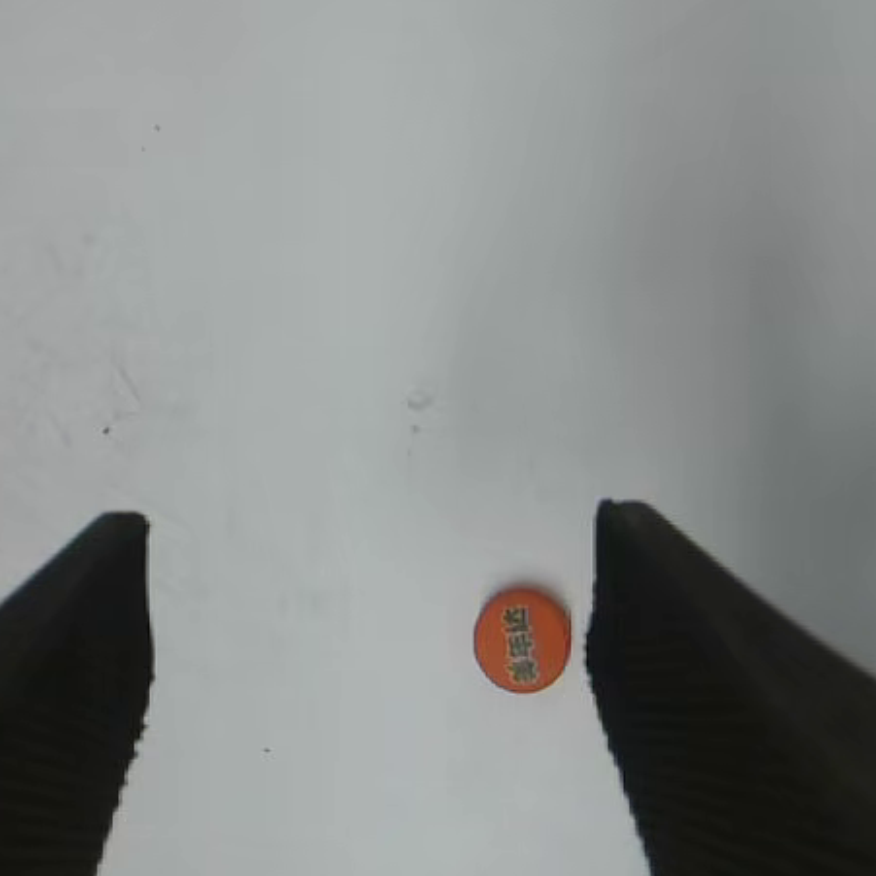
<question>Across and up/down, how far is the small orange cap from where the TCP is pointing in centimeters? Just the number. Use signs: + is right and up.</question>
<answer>(4.6, -11.2)</answer>
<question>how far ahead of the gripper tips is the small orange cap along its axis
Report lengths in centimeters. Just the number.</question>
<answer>12.3</answer>
